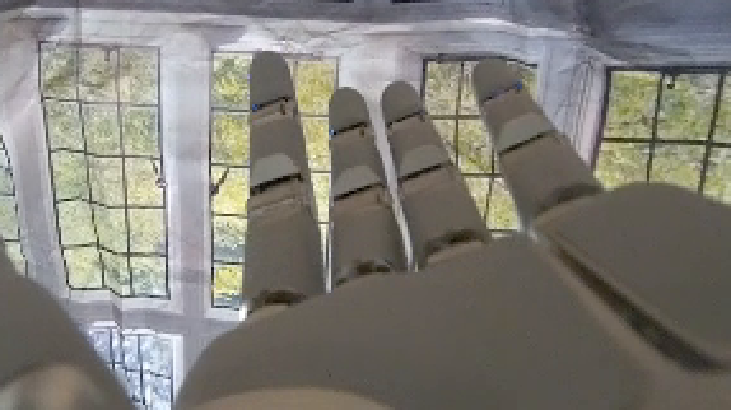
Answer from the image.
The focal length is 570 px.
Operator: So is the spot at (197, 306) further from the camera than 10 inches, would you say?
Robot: yes
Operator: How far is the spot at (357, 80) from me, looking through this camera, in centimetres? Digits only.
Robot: 70.7
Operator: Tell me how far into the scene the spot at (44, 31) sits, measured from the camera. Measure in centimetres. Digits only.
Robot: 65.5
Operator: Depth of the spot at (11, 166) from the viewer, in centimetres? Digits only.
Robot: 71.3
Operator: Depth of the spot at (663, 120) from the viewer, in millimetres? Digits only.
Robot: 729
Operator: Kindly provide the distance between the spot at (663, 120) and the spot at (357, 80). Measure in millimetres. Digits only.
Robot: 363
